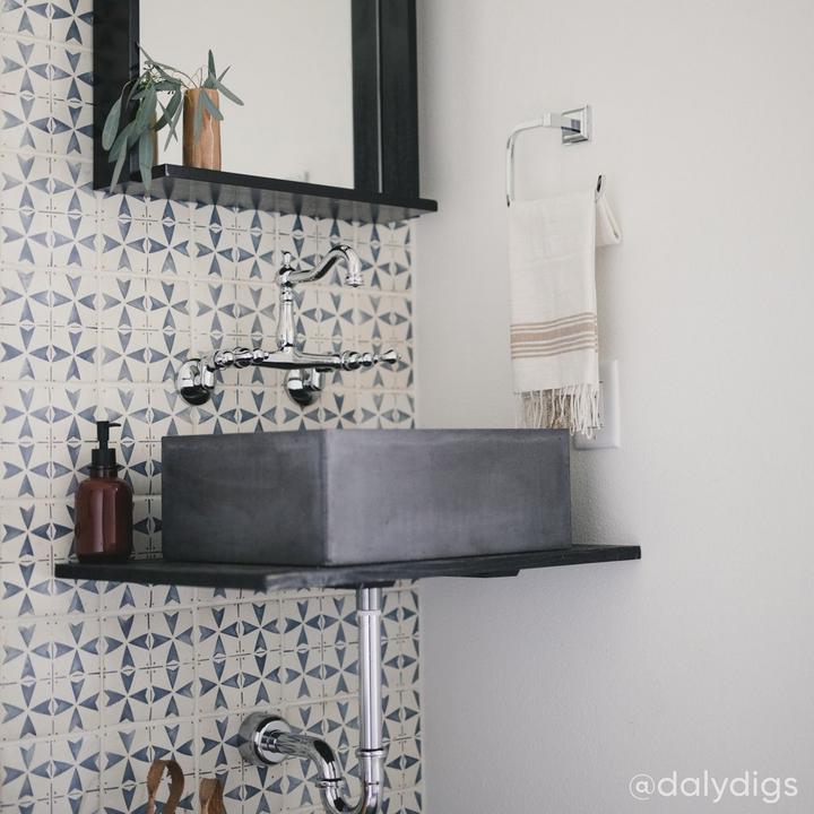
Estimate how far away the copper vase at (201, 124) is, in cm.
180.1
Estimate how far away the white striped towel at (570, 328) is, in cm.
179.4
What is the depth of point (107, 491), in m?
1.68
